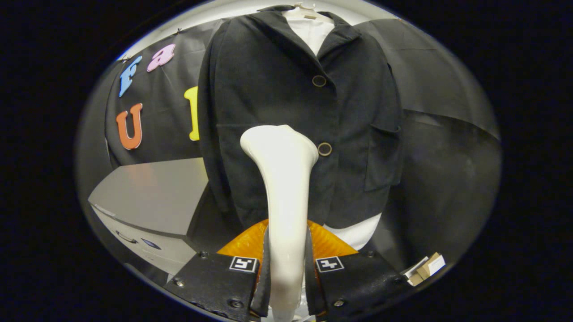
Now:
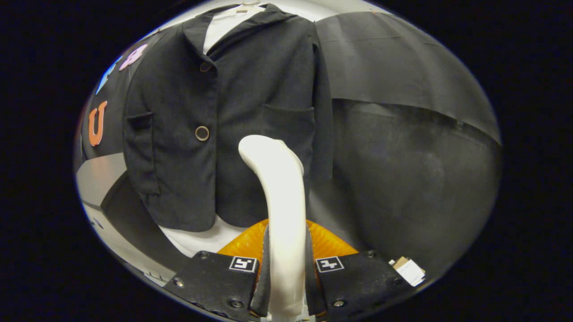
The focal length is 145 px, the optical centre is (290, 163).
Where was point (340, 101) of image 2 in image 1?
hidden
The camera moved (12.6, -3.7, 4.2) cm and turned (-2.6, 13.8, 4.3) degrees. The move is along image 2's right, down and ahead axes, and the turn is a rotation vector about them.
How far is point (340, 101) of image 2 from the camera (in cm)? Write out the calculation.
Same point in image 1: hidden, so can't triangulate
Depth by eye ~ 46.9 cm
